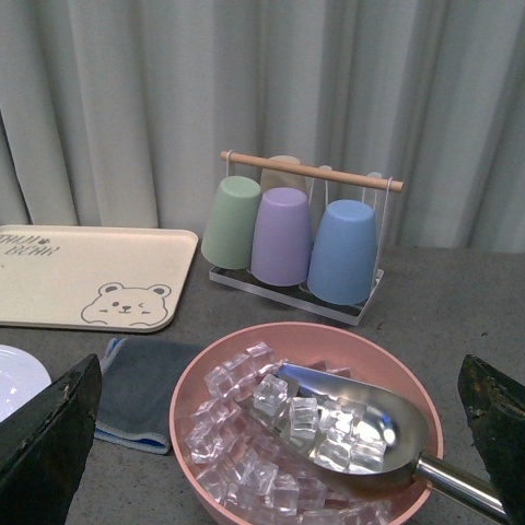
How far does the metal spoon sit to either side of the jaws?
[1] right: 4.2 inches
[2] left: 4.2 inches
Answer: [1]
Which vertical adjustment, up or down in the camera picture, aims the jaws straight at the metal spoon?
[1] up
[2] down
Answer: [2]
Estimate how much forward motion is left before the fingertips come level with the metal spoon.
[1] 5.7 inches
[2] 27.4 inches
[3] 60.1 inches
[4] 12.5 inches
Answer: [1]
